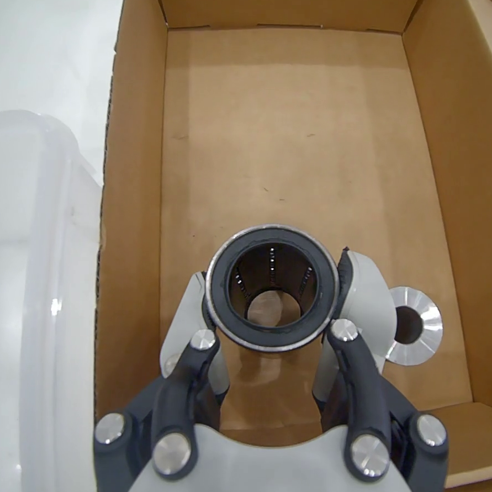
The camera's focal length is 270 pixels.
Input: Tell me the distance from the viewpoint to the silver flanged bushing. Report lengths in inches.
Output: 5 inches.
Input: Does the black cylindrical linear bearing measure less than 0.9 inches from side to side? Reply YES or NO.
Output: NO.
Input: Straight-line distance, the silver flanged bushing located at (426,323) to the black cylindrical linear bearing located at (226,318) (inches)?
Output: 4 inches.
